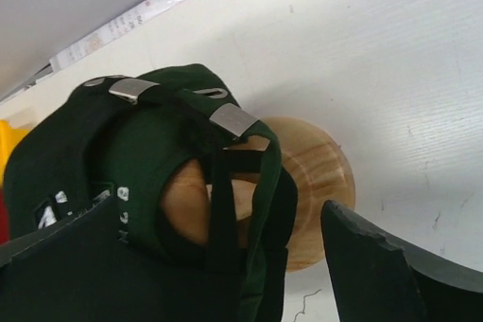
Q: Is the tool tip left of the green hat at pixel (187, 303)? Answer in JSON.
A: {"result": false}
